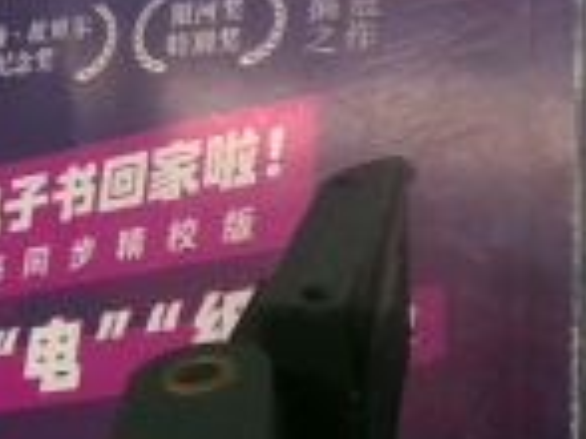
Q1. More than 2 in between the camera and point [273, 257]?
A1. Yep.

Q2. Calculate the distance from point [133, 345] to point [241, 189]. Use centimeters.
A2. 2.8 cm.

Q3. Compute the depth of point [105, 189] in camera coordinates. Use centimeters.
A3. 15.4 cm.

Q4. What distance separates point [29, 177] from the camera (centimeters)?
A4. 16.2 cm.

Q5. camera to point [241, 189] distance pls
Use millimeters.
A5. 141 mm.

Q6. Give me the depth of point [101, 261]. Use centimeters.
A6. 15.2 cm.

